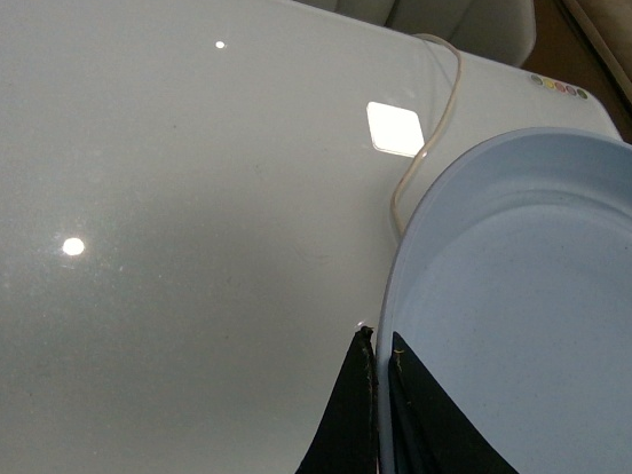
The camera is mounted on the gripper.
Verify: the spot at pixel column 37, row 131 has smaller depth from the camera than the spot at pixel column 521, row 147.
no
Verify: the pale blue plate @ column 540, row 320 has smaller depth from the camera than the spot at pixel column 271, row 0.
yes
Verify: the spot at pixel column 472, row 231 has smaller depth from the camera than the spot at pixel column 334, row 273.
yes
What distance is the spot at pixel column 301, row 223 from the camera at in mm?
approx. 436 mm
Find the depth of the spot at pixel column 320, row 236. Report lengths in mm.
approx. 437 mm
